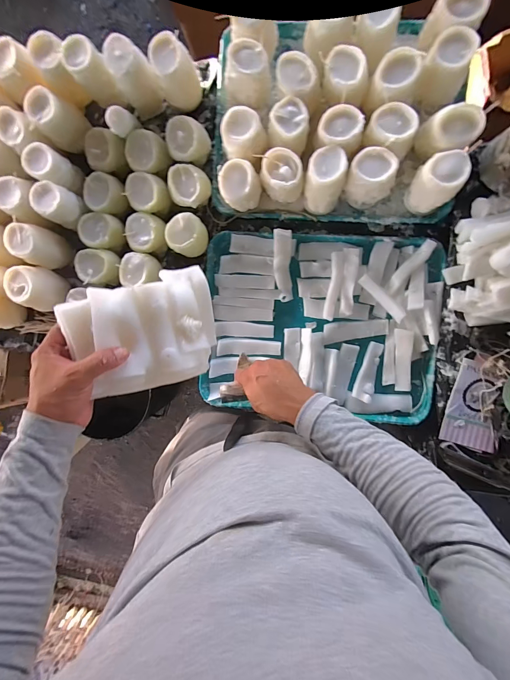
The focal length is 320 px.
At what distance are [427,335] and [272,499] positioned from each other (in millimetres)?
438

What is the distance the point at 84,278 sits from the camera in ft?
1.945

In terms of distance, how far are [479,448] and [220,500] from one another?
495mm

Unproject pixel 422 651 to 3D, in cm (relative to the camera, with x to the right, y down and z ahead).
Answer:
(9.6, 17.7, 17.9)

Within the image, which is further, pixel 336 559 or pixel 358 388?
pixel 358 388

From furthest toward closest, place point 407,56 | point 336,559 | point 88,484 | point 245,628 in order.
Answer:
point 88,484, point 407,56, point 336,559, point 245,628

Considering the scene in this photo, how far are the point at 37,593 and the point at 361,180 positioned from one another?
66.9 centimetres

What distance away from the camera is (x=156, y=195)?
0.580 metres

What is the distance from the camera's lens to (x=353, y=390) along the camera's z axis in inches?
23.66

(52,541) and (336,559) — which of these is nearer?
(336,559)

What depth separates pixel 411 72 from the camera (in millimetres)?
474

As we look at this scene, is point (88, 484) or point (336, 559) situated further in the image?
point (88, 484)

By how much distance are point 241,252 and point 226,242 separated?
36mm

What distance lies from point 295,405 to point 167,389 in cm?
97.7

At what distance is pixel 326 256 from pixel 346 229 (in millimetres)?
63

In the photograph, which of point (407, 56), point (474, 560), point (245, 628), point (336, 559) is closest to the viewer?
point (245, 628)

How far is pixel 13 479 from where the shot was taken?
0.316 m

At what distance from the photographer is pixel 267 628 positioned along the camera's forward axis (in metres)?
0.192

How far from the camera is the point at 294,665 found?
173 millimetres

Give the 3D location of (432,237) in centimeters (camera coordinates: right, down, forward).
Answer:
(32.1, -18.4, 56.8)

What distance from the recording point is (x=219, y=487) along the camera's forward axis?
307 mm

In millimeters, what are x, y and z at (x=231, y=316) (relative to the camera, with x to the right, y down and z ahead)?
(-46, -46, 623)

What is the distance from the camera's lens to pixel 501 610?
234 mm
